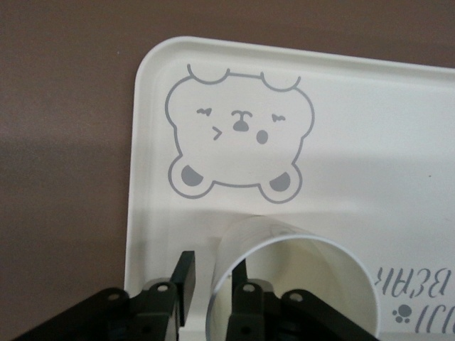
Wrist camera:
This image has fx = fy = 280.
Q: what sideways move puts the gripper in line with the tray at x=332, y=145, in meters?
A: Just about 0.084 meters right.
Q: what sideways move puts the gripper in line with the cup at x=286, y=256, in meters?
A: Just about 0.052 meters right.
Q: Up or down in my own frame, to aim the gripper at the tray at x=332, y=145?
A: You'd move up.
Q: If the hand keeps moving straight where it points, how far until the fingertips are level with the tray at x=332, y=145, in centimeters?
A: I'd say 4.1 centimeters.
